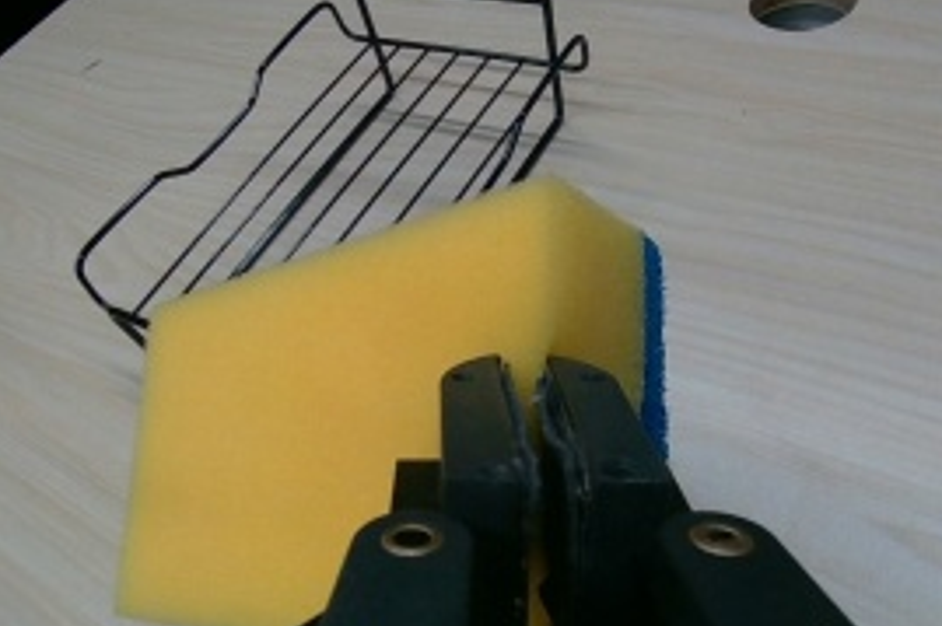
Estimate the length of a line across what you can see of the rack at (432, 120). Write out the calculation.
Actual span ≈ 24.4 cm
Edge pixels: (131, 196), (550, 18)
Span in pixels = √((550 − 131)² + (196 − 18)²) = 455 px
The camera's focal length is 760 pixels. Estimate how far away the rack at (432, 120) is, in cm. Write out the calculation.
Depth = focal length × actual span / span in pixels = 760 × 24.4 / 455 = 40.8 cm
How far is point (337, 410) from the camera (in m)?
0.143
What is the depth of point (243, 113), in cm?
40.5
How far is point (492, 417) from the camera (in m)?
0.088
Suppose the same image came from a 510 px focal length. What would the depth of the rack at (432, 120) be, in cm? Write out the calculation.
Depth = focal length × actual span / span in pixels = 510 × 24.4 / 455 = 27.3 cm
